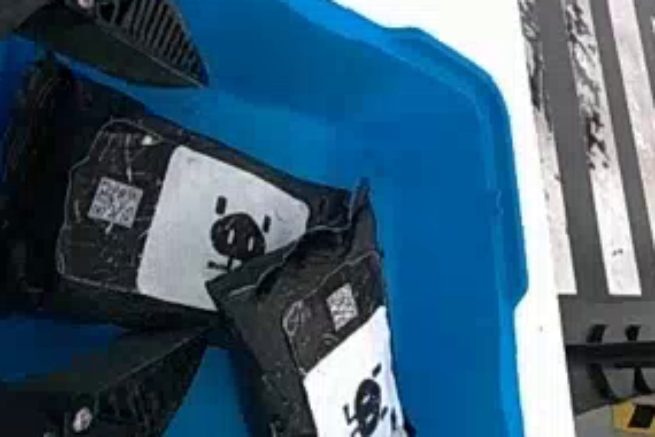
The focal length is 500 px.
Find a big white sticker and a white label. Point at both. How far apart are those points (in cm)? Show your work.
Big white sticker: pixel (226, 219), depth ≈ 19.4 cm
White label: pixel (348, 385), depth ≈ 19.7 cm
Gap in the image plane ≈ 8.1 cm
Depth gap = 19.7 - 19.4 = 0.3 cm
Distance = sqrt(gap in the image plane^2 + depth gap^2) = sqrt(8.1^2 + 0.3^2) = 8.1 cm
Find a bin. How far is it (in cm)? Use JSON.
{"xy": [343, 97], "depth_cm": 25.9}
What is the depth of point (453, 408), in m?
0.247
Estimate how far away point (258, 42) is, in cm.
21.2
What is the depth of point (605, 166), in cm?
259.9
